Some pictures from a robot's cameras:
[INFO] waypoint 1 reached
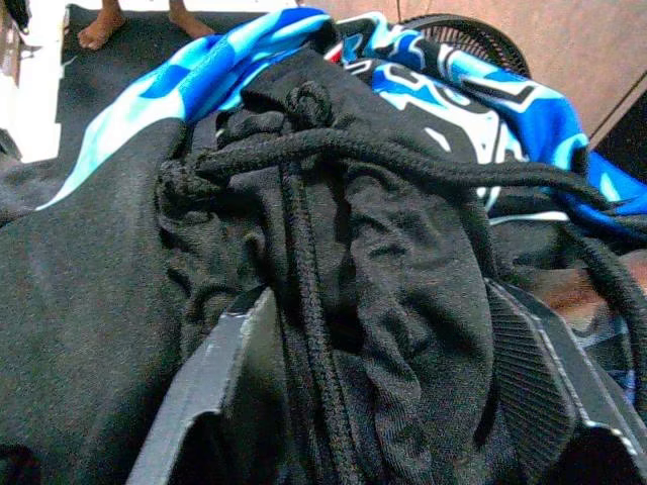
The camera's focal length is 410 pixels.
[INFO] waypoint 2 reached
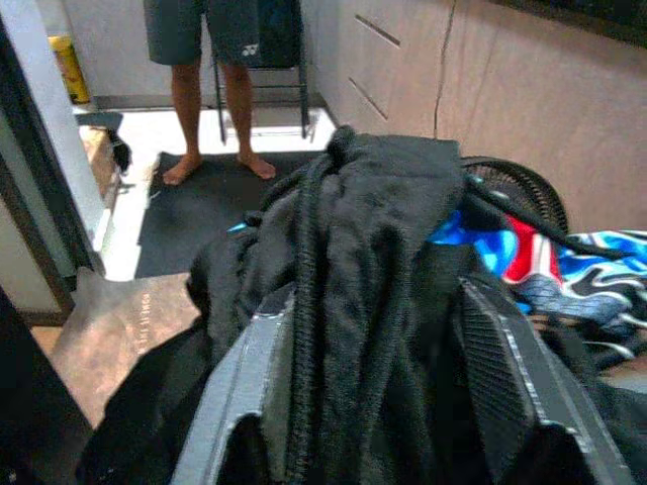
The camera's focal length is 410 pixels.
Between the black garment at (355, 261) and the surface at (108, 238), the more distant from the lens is the surface at (108, 238).
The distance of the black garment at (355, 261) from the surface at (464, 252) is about 1.5 in.
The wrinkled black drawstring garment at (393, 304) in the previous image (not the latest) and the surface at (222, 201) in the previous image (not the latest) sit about 2.0 in from each other.
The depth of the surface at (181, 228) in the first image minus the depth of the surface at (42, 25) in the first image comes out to -49.2 in.
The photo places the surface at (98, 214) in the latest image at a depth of 49.8 in.
